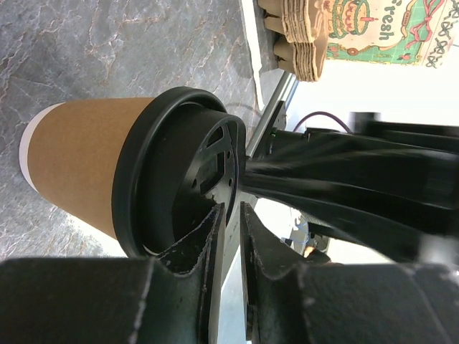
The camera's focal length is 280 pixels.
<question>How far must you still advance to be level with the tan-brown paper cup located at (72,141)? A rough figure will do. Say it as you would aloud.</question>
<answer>nine millimetres</answer>
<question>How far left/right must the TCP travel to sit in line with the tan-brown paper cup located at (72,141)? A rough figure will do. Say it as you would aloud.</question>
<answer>left by seventy millimetres</answer>
